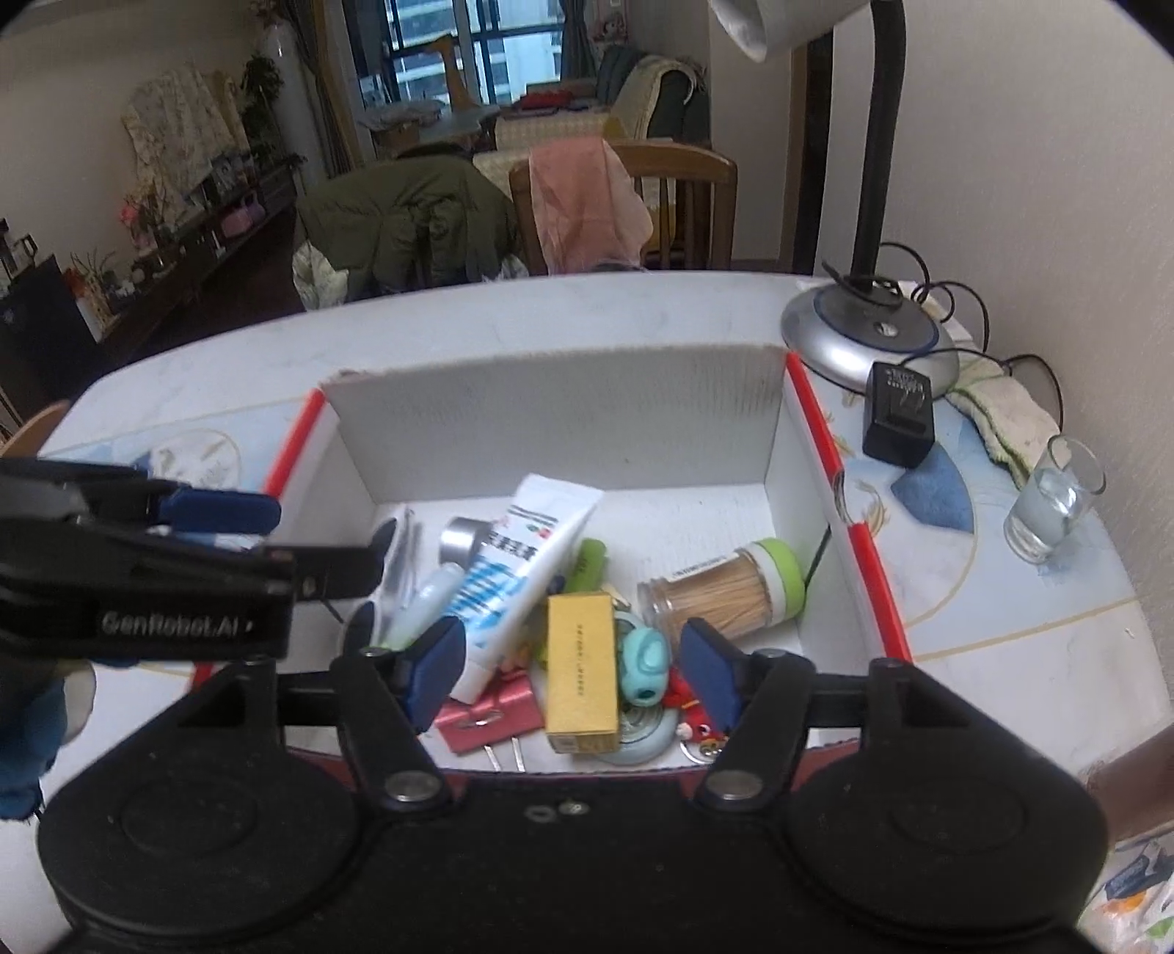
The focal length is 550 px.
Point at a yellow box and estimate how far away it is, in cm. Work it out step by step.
Pixel: (580, 672)
Endpoints: (545, 675), (617, 672)
Span in the image = √((617 − 545)² + (675 − 672)²) = 72 px
Physical span ≈ 3.2 cm
Distance = focal length × physical span / span in the image = 550 × 3.2 / 72 = 24.4 cm
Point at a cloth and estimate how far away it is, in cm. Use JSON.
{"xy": [1006, 412], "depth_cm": 36.4}
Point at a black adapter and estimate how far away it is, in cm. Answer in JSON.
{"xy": [899, 426], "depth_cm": 33.5}
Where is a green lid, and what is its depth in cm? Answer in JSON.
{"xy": [788, 580], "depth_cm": 25.9}
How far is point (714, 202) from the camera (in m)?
0.964
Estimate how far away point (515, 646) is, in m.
0.267
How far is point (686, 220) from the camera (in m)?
1.073
